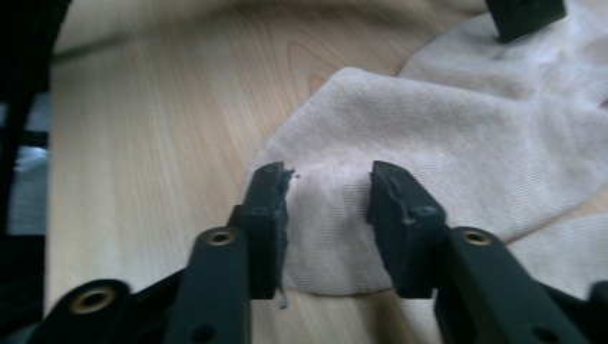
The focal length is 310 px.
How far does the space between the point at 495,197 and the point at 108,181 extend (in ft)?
0.493

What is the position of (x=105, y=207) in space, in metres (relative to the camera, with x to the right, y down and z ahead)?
(-0.079, 0.014, 0.123)

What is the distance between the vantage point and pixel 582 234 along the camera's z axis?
100mm

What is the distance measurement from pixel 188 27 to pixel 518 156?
0.177 meters

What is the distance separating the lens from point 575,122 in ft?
0.377

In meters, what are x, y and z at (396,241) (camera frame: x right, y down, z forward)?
(0.022, 0.017, 0.074)

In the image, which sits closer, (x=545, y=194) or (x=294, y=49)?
(x=545, y=194)

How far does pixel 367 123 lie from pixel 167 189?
82 millimetres

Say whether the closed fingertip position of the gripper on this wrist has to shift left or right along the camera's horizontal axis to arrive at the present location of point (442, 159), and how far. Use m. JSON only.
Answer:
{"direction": "right", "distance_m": 0.037}

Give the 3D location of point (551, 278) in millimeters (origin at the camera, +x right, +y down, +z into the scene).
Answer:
(66, 28, 82)

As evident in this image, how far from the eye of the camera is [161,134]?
0.459 ft

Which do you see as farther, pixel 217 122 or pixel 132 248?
pixel 217 122

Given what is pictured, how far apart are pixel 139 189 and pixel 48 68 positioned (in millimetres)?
106

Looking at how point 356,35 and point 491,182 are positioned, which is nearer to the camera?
point 491,182

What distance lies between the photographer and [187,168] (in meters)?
0.129

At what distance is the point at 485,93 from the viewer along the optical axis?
121 mm

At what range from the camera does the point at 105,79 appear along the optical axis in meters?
0.162

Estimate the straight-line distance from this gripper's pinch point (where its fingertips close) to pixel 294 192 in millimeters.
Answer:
20

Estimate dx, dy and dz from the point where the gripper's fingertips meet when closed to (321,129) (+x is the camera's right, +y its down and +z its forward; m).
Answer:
(-0.002, -0.022, 0.006)

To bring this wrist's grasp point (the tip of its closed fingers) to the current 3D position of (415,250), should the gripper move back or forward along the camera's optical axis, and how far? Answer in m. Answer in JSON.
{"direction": "back", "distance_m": 0.043}

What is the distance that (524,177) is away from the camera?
111 millimetres

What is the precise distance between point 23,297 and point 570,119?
0.832 ft

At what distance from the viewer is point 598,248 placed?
0.318 ft

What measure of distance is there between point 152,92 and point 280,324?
12.4cm

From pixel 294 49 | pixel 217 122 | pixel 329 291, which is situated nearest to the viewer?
pixel 329 291

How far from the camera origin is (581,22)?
0.479 feet

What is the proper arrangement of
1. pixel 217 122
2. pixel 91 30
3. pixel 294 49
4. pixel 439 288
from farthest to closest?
pixel 91 30
pixel 294 49
pixel 217 122
pixel 439 288
